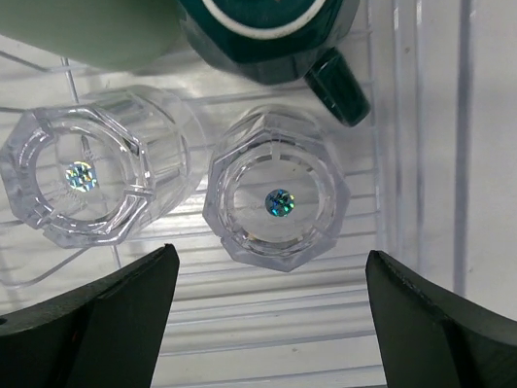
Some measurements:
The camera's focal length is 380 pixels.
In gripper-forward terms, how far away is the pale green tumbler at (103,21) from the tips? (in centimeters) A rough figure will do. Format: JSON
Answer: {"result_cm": 8}
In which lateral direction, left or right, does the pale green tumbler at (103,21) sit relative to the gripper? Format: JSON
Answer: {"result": "left"}
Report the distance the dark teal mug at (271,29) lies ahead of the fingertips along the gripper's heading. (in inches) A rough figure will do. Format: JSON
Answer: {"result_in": 2}
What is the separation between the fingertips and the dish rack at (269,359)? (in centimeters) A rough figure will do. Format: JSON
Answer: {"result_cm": 21}
